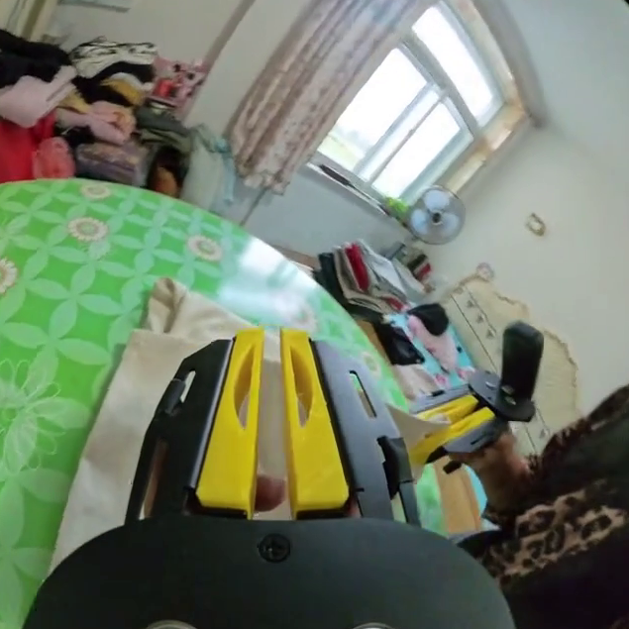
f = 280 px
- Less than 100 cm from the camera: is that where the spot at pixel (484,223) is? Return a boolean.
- false
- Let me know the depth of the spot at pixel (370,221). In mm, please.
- 3060 mm
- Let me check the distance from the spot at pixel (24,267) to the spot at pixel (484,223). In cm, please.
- 391.5 cm
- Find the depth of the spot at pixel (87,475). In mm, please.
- 164 mm
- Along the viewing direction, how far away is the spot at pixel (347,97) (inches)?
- 68.4 in
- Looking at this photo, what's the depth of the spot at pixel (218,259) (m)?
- 0.565 m
